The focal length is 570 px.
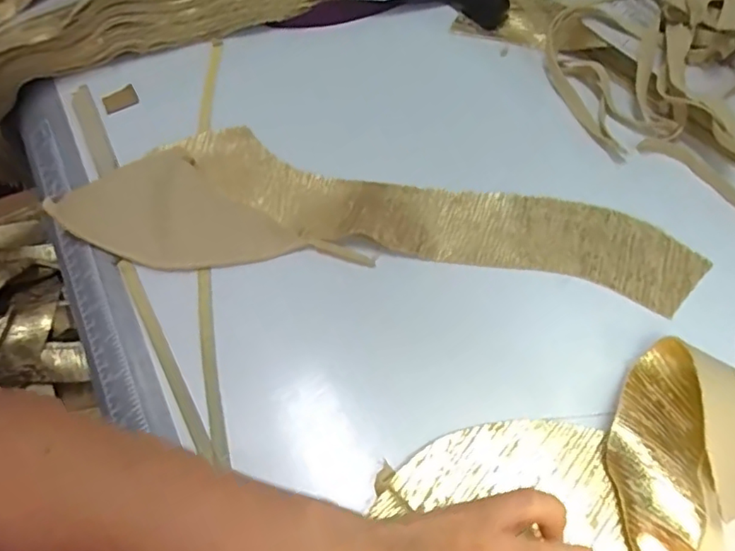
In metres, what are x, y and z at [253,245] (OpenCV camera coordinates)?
(-0.073, -0.019, 0.361)

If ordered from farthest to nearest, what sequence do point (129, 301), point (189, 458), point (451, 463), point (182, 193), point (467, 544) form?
point (182, 193) → point (129, 301) → point (451, 463) → point (189, 458) → point (467, 544)

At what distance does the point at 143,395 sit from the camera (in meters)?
0.320

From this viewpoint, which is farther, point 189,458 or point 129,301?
point 129,301

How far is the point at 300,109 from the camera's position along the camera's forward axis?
0.500 m

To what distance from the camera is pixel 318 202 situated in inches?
14.63

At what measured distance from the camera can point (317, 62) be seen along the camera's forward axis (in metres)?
0.476

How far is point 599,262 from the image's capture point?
13.75 inches

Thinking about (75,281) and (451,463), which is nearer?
(451,463)

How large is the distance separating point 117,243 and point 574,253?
11.52 inches

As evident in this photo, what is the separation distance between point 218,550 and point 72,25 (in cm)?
38.6

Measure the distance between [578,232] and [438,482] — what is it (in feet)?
0.584

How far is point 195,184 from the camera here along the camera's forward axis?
0.390m

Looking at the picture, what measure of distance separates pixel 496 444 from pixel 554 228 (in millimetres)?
144

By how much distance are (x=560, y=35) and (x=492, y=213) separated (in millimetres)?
164

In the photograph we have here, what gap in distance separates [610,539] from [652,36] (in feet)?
1.075

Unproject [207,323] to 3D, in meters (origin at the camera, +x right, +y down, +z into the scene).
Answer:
(-0.097, 0.029, 0.344)

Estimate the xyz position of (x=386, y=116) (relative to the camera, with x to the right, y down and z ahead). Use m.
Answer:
(0.017, -0.141, 0.501)

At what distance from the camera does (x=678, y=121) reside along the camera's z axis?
1.266 ft

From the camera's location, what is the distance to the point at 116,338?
1.126 ft

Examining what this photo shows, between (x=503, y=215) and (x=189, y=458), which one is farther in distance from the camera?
(x=503, y=215)

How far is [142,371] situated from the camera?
0.326m

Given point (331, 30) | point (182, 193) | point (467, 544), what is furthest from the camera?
point (331, 30)
